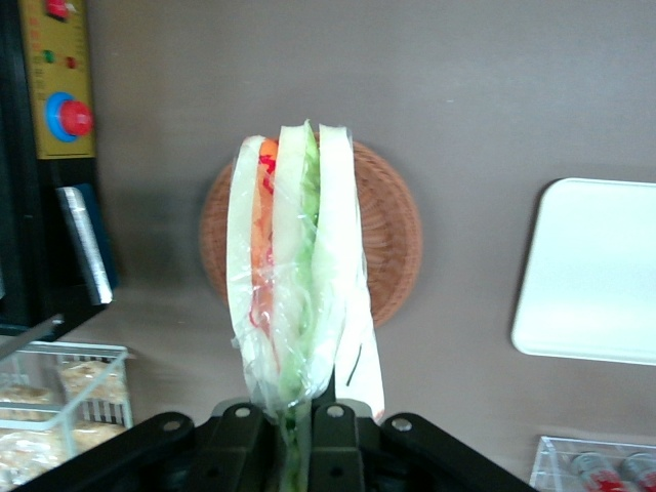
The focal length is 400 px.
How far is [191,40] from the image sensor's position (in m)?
0.513

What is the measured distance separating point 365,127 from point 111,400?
599mm

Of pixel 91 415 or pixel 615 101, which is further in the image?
pixel 91 415

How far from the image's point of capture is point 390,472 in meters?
0.106

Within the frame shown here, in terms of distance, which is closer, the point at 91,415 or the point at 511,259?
the point at 511,259

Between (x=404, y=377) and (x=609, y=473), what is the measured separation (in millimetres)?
365

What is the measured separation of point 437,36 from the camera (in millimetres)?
490

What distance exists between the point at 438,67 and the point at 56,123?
0.470m

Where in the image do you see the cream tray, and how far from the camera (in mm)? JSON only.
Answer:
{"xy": [593, 272], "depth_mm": 560}

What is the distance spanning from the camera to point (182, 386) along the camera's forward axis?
2.225 feet

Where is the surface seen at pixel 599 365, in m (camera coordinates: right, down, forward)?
(0.411, 0.175, 0.604)

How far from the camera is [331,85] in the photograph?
1.694 ft

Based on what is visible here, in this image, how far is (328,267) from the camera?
129 mm

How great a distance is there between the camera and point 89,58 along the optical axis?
52.9cm

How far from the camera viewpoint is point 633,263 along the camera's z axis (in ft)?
1.814

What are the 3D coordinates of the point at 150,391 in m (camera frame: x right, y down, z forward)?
(-0.313, 0.242, 0.686)

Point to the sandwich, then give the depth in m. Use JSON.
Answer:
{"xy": [296, 268], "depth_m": 0.128}

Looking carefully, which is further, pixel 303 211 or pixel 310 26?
pixel 310 26

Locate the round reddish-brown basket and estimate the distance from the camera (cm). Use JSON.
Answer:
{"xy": [395, 231], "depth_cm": 53.7}

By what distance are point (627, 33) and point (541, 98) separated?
0.112m
